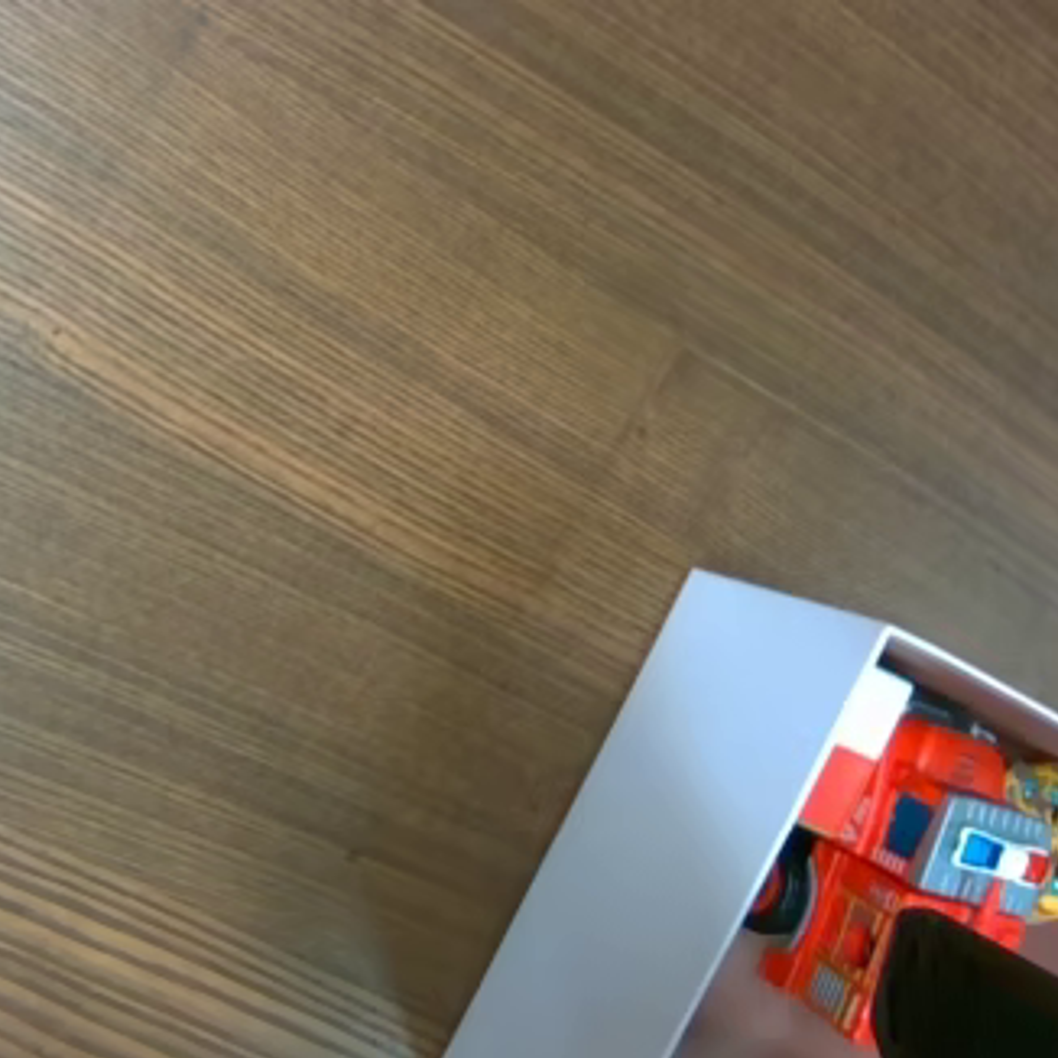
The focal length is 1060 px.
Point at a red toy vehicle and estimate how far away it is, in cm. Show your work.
Position in the image: (913, 842)
Endpoints: (835, 1026), (982, 733)
Apparent span = √((982 − 835)² + (1026 − 733)²) = 328 px
True span ≈ 10.0 cm
Distance from the camera = focal length × true span / apparent span = 1060 × 10.0 / 328 = 32.3 cm
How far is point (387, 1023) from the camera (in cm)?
33.2
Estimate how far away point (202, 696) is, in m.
0.302
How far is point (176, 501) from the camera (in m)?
0.292
